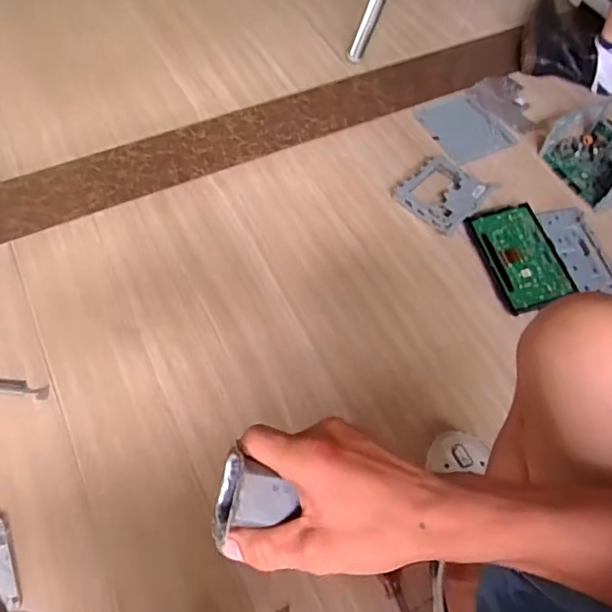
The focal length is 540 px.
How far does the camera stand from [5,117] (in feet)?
3.59

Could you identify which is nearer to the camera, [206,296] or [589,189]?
[206,296]

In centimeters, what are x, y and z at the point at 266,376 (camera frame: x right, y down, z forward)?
(-6.0, 10.8, 82.7)

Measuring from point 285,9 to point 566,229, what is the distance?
2.992 feet

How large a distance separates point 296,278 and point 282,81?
52.5 cm

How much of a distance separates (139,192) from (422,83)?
67.0 centimetres

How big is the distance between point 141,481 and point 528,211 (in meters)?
0.79

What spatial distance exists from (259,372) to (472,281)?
407 mm

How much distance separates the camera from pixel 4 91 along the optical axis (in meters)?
1.14

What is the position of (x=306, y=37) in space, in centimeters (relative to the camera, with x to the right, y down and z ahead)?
(0.2, -65.5, 128.8)

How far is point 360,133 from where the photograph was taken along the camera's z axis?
43.93 inches

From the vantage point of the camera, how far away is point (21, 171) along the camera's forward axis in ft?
3.32

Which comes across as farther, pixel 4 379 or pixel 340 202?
pixel 340 202

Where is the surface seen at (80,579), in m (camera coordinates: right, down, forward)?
(-0.280, 0.339, 0.677)

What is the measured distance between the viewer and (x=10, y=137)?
3.464ft

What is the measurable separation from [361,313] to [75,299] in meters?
0.47

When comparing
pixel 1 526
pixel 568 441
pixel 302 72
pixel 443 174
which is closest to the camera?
pixel 568 441

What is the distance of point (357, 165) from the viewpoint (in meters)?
1.07

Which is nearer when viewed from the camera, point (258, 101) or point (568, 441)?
point (568, 441)

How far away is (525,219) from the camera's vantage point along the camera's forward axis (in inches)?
38.23

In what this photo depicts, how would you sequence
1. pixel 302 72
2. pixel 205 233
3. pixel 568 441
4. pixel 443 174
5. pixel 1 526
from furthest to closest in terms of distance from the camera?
1. pixel 302 72
2. pixel 443 174
3. pixel 205 233
4. pixel 1 526
5. pixel 568 441

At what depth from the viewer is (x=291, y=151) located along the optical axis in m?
1.08

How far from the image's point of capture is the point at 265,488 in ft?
1.04
